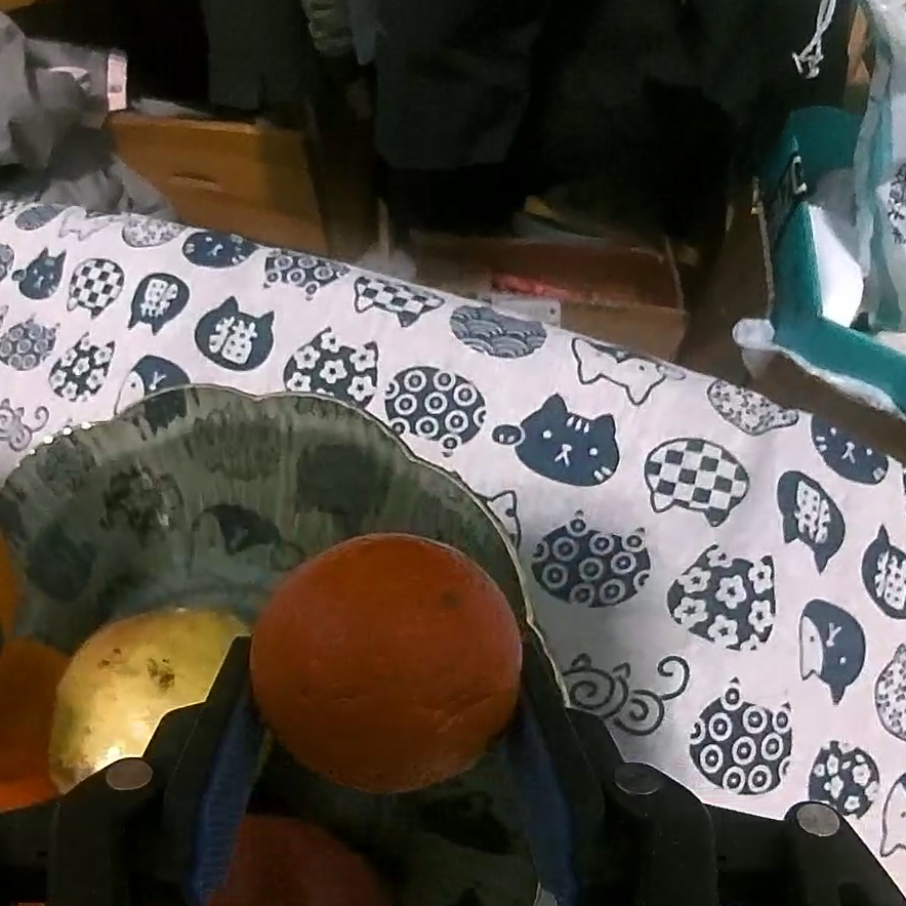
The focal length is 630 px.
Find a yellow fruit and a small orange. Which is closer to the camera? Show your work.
Yellow fruit: pixel (142, 667), depth ≈ 16.2 cm
Small orange: pixel (387, 649), depth ≈ 9.0 cm
Compare the depths: 9.0 < 16.2
Closer to the camera: small orange
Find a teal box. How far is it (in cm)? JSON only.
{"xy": [820, 135], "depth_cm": 33.2}
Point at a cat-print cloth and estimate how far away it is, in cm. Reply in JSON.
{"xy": [775, 621], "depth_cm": 17.9}
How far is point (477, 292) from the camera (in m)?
0.616
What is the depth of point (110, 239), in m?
0.309
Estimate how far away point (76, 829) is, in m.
0.062
